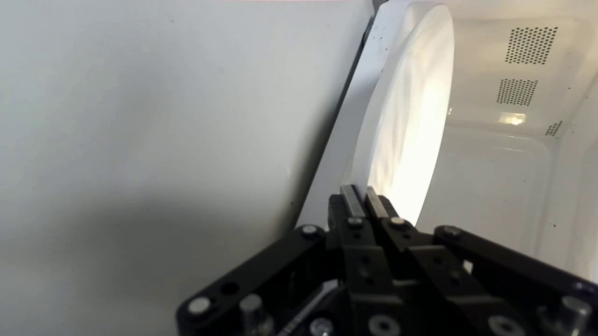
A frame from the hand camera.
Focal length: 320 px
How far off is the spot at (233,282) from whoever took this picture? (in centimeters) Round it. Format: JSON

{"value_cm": 9}

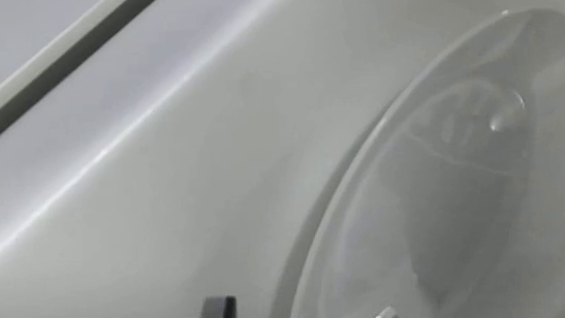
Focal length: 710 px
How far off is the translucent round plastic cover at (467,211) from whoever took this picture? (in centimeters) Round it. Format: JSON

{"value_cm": 29}

